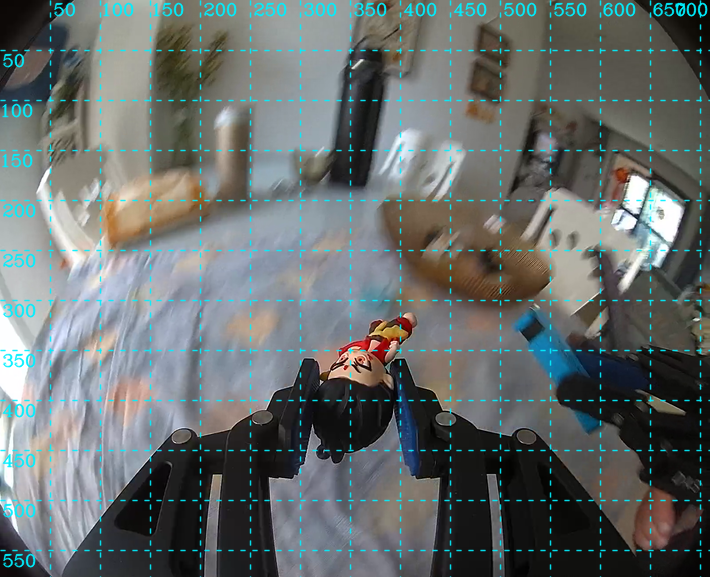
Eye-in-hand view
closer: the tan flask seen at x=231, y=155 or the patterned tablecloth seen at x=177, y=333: patterned tablecloth
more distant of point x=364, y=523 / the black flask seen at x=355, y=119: black flask seen at x=355, y=119
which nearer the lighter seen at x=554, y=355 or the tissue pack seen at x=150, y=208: lighter
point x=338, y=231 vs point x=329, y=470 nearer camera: point x=329, y=470
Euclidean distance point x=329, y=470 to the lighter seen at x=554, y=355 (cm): 15.6
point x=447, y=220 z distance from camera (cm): 45.0
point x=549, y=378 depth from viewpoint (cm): 24.6
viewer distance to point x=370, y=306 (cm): 30.3
